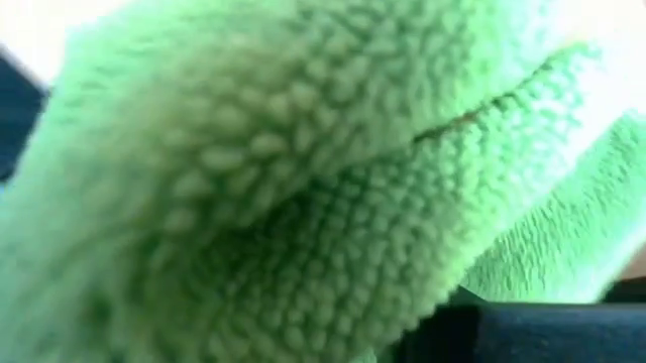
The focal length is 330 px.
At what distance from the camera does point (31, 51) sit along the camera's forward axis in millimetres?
131

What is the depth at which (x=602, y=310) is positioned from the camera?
0.035m

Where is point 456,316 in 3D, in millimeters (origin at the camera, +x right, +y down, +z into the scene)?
(16, 17, 42)

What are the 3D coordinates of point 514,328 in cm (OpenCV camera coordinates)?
(2.0, 1.6, 3.6)

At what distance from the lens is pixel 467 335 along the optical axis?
0.127 feet

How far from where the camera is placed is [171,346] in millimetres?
37

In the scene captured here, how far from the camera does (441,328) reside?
0.043 metres

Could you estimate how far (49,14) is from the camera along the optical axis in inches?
4.69

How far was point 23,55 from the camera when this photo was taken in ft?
0.432

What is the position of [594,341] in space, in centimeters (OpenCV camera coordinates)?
(2.9, 1.8, 3.6)

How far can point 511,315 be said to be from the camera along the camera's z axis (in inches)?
1.43

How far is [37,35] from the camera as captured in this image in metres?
0.126
